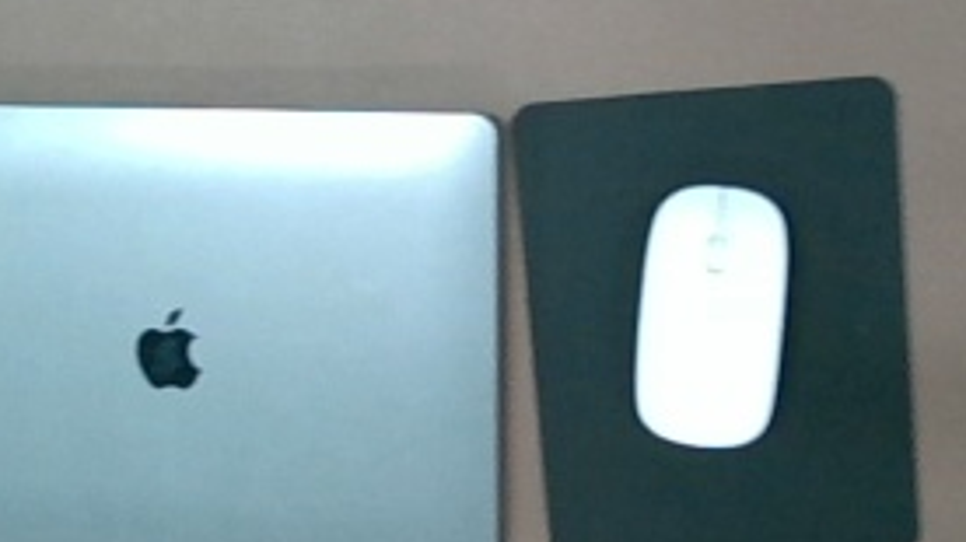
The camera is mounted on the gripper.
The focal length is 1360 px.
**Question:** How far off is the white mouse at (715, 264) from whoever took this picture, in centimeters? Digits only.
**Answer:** 56.6

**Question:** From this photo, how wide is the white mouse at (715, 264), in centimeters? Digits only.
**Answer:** 5.9

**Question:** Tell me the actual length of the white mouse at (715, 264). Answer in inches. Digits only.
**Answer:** 4.4

